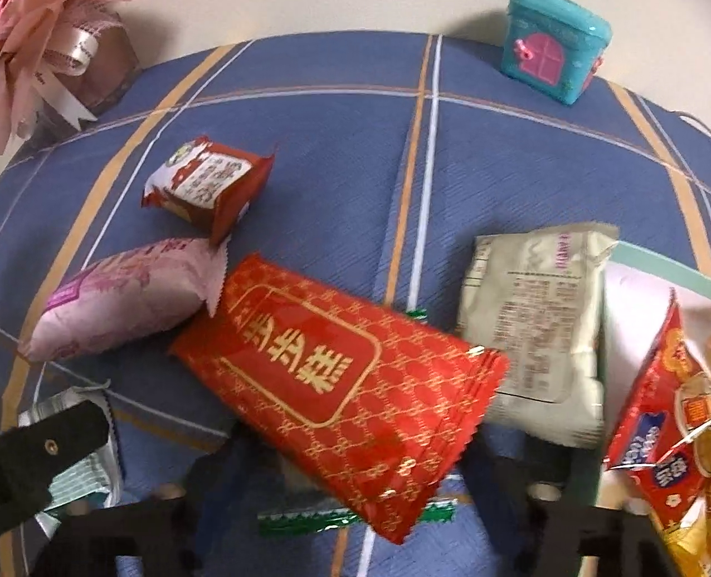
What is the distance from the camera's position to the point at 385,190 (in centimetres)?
17.0

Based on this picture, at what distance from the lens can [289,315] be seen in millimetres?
115

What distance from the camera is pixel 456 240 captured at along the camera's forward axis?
153 millimetres

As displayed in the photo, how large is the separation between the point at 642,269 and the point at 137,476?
25.2 centimetres

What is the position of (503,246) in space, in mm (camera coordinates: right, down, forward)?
(59, -18, 128)

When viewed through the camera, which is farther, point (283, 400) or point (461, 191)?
point (461, 191)

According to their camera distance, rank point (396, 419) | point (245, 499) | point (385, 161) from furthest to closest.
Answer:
point (385, 161) > point (245, 499) > point (396, 419)

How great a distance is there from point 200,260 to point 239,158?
0.065 meters

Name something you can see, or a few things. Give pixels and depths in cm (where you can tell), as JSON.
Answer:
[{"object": "brown packet", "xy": [208, 185], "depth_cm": 15.3}, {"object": "pink bouquet", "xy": [13, 46]}, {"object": "pale packet", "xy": [537, 330], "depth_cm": 10.1}, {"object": "pink packet", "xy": [119, 302], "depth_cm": 10.7}, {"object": "green wrapper", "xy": [353, 516]}, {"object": "teal toy house", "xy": [554, 46]}]

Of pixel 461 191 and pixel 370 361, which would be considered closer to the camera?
pixel 370 361

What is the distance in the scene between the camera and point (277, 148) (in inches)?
7.59

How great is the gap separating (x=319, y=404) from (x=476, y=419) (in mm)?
45

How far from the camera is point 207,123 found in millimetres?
220

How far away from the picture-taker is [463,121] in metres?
0.196

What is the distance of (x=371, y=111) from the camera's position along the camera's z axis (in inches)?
8.04

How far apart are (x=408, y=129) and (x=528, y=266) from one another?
0.121 m

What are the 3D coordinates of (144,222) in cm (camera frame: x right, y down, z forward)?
(-12.8, -4.4, 17.9)

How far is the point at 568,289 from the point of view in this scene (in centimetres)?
9.9
